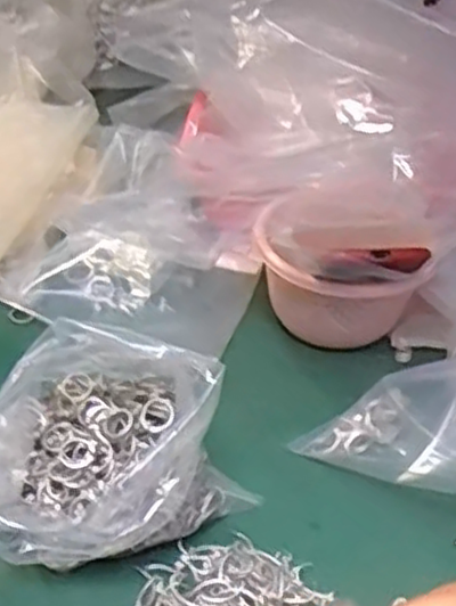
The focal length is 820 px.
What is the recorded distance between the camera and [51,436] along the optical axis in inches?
21.02

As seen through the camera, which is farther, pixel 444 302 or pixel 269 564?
pixel 444 302

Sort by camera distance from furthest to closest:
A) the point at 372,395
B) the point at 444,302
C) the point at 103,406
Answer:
the point at 444,302 > the point at 372,395 > the point at 103,406

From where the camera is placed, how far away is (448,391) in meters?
0.605

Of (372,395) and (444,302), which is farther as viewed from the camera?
(444,302)

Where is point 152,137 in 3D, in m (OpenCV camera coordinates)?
(-0.076, -0.166, 0.836)

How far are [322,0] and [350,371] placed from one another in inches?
13.88

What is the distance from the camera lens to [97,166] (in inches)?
32.13

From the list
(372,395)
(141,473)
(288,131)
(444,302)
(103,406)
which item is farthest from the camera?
(288,131)

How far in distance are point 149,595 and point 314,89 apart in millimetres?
469

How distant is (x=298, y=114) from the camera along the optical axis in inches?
30.33

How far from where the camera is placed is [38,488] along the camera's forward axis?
50.8 cm

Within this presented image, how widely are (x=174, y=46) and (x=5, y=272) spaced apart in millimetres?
284

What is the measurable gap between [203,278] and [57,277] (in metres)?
0.127

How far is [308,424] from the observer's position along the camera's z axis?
621 mm

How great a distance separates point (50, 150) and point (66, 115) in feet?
0.197

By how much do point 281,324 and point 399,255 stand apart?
0.152 metres

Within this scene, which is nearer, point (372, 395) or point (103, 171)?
point (372, 395)

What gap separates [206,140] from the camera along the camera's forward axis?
28.66 inches

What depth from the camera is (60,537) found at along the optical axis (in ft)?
1.514

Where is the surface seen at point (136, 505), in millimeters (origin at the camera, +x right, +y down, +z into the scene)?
(-54, 120, 474)

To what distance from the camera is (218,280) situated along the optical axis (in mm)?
735

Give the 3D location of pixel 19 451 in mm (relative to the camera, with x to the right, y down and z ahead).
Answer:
(-136, 97, 524)
